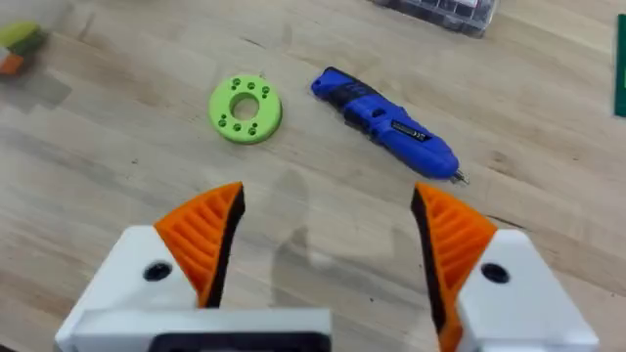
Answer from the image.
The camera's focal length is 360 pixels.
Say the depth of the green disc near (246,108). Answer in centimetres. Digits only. 47.1
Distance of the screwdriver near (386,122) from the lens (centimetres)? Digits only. 43.4
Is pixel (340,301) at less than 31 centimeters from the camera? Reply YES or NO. NO.
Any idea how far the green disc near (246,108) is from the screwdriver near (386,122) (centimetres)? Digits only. 18.2
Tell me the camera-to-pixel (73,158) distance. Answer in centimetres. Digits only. 45.4
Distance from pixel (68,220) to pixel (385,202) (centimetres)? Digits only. 39.3
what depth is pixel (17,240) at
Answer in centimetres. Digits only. 43.2
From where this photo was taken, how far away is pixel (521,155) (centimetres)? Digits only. 47.7
